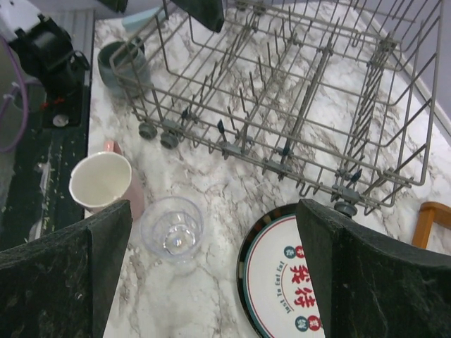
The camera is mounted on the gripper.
Q1. Does the right half of the photo contain more or less of the grey-teal mug seen at <125, 65> than the left half?
(1) less
(2) more
A1. (1) less

Q2. Hit the grey-teal mug seen at <125, 65> sideways toward the nearest side edge of the frame. Which way is that, right or left?
(1) left
(2) right
A2. (1) left

